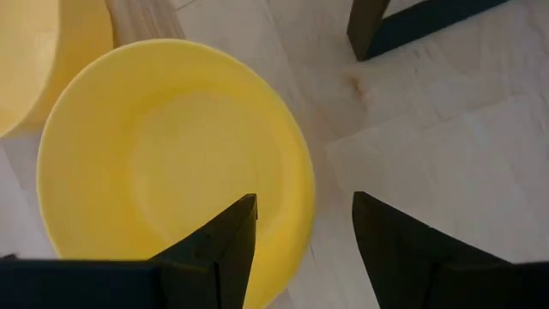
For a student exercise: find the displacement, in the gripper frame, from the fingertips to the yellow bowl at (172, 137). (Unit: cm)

6.3 centimeters left; 1.4 centimeters up; 3.9 centimeters forward.

